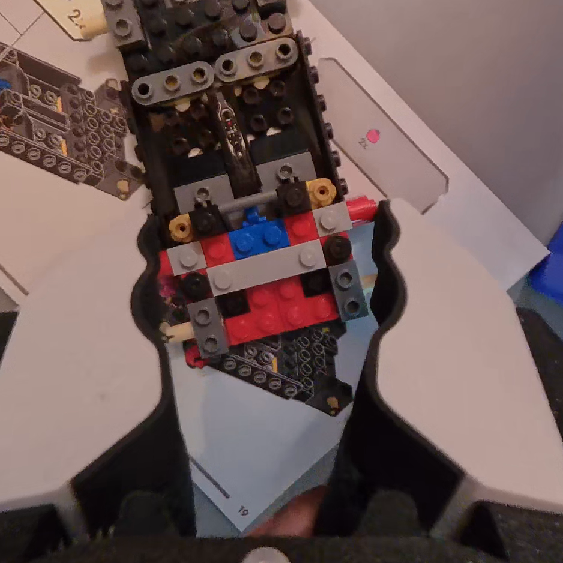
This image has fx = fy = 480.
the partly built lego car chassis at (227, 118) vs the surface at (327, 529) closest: the partly built lego car chassis at (227, 118)
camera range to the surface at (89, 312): 90 millimeters
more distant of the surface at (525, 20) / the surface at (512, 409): the surface at (525, 20)
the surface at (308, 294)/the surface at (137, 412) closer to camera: the surface at (137, 412)
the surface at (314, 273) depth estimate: 140 millimeters
